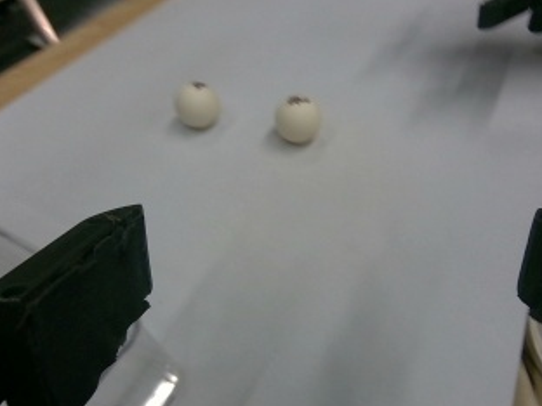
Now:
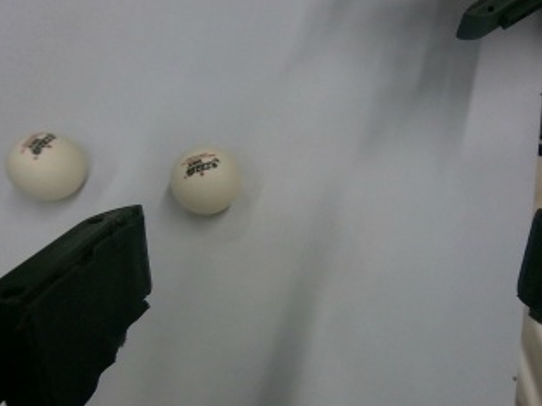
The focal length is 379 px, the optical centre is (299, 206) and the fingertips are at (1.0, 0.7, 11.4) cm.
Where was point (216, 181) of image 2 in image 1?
[307, 114]
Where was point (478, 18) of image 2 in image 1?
[489, 9]
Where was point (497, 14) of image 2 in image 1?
[502, 7]
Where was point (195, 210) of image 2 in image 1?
[288, 133]
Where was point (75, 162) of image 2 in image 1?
[213, 104]
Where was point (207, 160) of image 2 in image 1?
[303, 98]
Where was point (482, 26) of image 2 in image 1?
[492, 17]
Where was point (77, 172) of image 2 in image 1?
[213, 111]
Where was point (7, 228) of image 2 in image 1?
[161, 146]
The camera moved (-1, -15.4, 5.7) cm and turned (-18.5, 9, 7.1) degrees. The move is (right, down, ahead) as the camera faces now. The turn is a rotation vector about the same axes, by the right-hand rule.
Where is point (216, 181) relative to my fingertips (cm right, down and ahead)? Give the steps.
Match in image 1: (307, 114)
Lens distortion: small
Corrected for the turn = (307, 114) rotated by (18.5, -9, -7.1) degrees = (222, -31)
Disparity in y = -31 - 181 = -212 px
Pixels from centre = -31 - 206 = -237 px
Depth = (focal length * move down - pixels from centre * move ahead) / disparity = (379 * (-15.4) - (-237) * 5.7) / (-212) = (-5836.6 - (-1350.9)) / (-212) = -4485.7 / (-212) = 21.2 cm
Right of the camera = (x - centre x) * depth / focal length = (216 - 299) * 21.2 / 379 = -4.6 cm
Down from the camera = (y - centre y) * depth / focal length = (181 - 206) * 21.2 / 379 = -1.4 cm
From the fingertips = (right, down, depth) - fingertips = (-4.6, -1.4, 21.2) - (1.0, 0.7, 11.4) = (-5.6, -2.1, 9.8) cm
Would closing now pinch that exact spot? no
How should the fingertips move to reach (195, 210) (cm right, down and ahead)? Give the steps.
Match in image 1: (288, 133)
Lens distortion: small
Corrected for the turn = (288, 133) rotated by (18.5, -9, -7.1) degrees = (203, -4)
Disparity in y = -4 - 210 = -214 px
Pixels from centre = -4 - 206 = -210 px
Depth = (focal length * move down - pixels from centre * move ahead) / disparity = (379 * (-15.4) - (-210) * 5.7) / (-214) = (-5836.6 - (-1197)) / (-214) = -4639.6 / (-214) = 21.7 cm
Right of the camera = (x - centre x) * depth / focal length = (195 - 299) * 21.7 / 379 = -6.0 cm
Down from the camera = (y - centre y) * depth / focal length = (210 - 206) * 21.7 / 379 = 0.2 cm
From the fingertips = (right, down, depth) - fingertips = (-6.0, 0.2, 21.7) - (1.0, 0.7, 11.4) = (-7.0, -0.5, 10.3) cm
Would closing now pinch that exact spot? no
